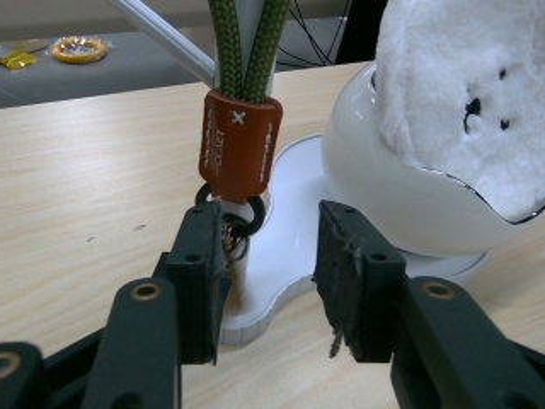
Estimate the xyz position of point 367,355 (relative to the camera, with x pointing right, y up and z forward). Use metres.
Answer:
(0.020, -0.032, 0.080)

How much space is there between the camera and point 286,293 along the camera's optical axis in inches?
8.49

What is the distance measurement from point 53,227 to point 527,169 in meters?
0.288

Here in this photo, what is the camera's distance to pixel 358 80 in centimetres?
21.1

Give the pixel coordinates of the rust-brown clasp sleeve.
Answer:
[239, 145]

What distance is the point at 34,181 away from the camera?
0.267 metres

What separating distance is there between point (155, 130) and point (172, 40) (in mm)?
235

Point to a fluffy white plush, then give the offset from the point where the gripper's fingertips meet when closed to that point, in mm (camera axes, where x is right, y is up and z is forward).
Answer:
[477,94], offset (104, 64, 83)

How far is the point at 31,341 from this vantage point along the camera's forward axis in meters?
0.179

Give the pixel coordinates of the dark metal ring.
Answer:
(239, 229)

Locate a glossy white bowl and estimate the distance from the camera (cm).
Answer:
[407, 205], 19.3 cm

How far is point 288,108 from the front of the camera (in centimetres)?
40.3

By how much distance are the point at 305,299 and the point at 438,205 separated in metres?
0.092

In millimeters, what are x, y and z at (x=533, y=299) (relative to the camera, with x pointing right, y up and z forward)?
(168, -61, 251)

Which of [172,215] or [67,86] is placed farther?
[67,86]

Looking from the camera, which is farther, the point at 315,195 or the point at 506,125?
the point at 315,195

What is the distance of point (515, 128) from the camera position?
0.688 ft

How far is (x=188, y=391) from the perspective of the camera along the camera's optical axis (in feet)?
0.575

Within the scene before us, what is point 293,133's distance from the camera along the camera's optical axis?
0.365 m

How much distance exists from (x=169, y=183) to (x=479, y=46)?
21.6cm

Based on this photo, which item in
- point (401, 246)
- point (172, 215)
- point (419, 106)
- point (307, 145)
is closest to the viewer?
point (419, 106)
